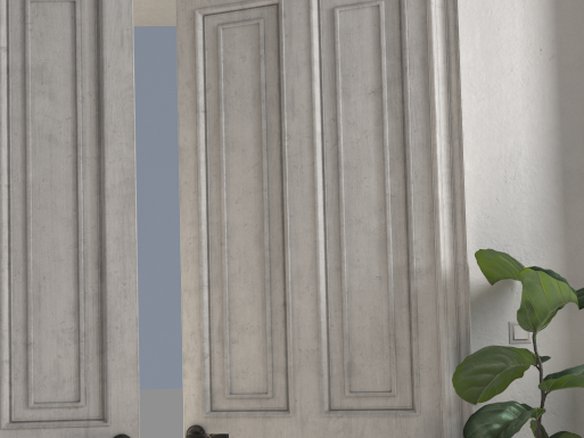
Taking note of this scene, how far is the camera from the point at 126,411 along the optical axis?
354 centimetres

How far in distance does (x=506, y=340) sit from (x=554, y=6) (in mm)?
1251

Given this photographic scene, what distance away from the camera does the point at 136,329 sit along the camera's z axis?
11.8 feet

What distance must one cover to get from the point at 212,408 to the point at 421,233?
42.1 inches

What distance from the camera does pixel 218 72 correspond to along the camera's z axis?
13.4 feet

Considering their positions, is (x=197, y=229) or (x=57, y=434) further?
(x=197, y=229)

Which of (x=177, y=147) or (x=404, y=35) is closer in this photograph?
(x=404, y=35)

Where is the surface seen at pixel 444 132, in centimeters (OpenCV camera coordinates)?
(55, -31, 368)

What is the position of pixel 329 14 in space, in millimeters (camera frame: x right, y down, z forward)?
(145, -781, 3924)

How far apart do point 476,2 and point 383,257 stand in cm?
100

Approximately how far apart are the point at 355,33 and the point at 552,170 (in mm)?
903

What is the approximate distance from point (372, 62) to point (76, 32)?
1.09 m

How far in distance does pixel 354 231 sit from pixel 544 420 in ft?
3.21

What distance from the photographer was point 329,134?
3865mm

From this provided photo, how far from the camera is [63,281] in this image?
11.9 ft

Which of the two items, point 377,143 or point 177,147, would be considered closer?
point 377,143

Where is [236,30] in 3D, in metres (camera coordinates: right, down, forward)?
(-0.22, -0.74, 4.07)

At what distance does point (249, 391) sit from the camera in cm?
387

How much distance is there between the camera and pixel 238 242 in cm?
396

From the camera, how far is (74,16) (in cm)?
375

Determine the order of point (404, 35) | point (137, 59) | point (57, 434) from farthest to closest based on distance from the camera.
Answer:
point (137, 59) → point (404, 35) → point (57, 434)

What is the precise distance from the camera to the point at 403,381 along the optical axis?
3645 millimetres

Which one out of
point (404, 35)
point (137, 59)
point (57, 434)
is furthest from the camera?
point (137, 59)
